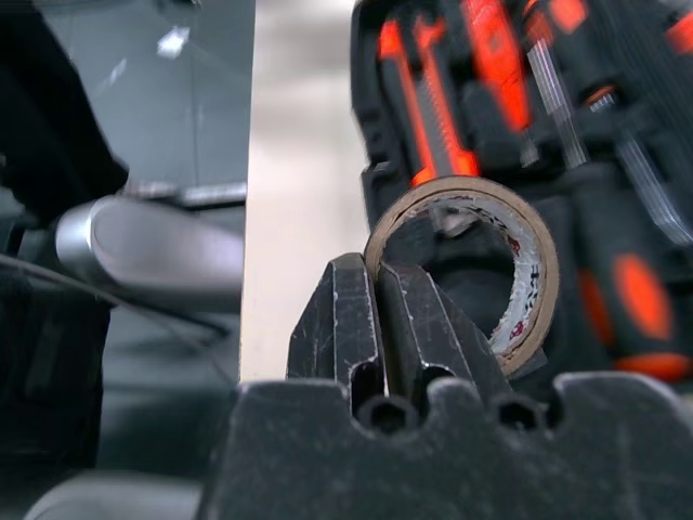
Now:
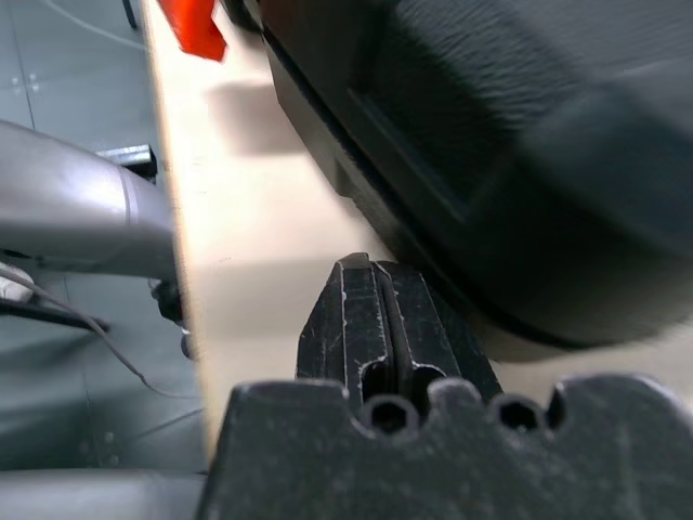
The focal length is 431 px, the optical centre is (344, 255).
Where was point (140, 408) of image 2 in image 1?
hidden
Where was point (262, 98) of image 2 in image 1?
hidden
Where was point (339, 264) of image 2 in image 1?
on the gripper
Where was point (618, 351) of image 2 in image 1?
out of view
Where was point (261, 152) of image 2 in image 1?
hidden
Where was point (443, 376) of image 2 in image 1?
on the gripper
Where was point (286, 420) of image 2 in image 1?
on the gripper
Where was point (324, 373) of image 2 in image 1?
on the gripper
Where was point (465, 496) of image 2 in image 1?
on the gripper
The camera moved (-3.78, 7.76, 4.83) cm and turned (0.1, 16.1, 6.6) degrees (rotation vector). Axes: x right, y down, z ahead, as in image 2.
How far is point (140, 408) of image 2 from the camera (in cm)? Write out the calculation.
Match in image 1: hidden, so can't triangulate
Depth: about 76.6 cm
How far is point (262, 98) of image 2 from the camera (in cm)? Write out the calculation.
Match in image 1: hidden, so can't triangulate
Depth: about 13.6 cm
